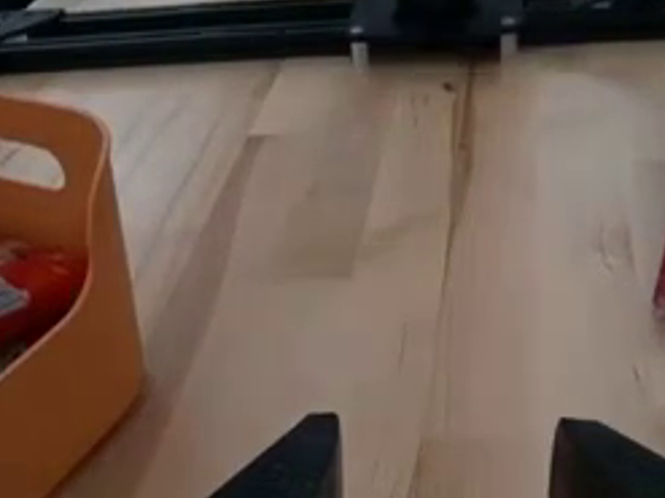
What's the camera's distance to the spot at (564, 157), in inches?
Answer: 19.8 in
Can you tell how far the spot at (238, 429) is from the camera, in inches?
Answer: 14.3 in
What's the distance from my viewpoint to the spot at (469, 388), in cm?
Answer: 36.4 cm
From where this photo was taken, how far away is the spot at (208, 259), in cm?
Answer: 46.7 cm
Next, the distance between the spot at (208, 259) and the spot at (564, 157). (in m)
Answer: 0.211 m
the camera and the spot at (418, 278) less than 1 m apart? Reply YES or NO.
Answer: YES
